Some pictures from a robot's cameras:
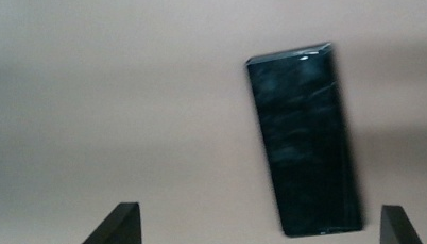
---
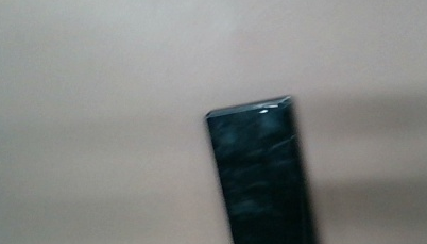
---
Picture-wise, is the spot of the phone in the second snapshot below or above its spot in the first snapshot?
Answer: below
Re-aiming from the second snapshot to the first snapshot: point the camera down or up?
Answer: down
